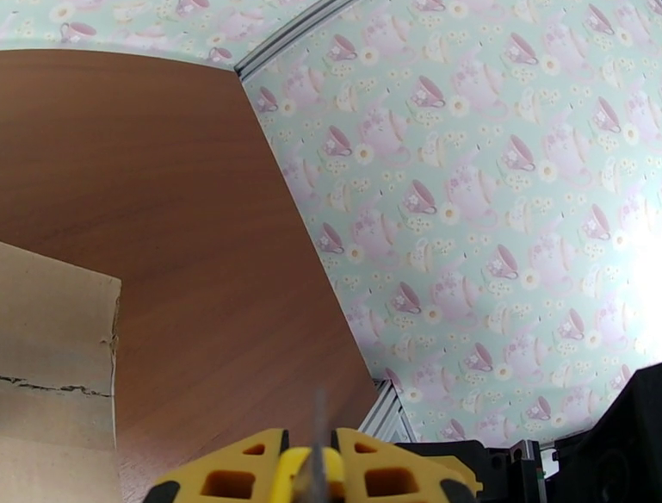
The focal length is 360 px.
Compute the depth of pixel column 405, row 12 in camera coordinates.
55.1cm.

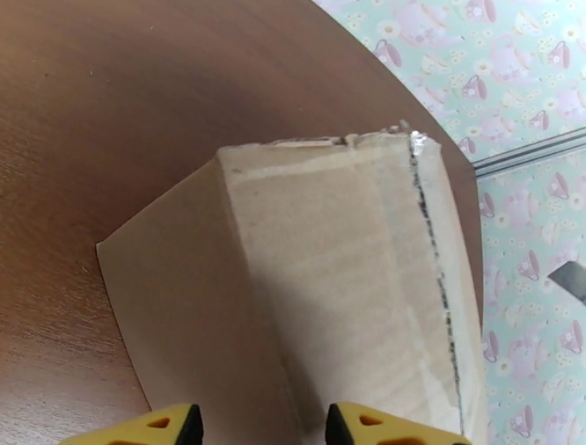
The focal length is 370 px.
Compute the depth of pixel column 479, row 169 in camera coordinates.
80.6cm.

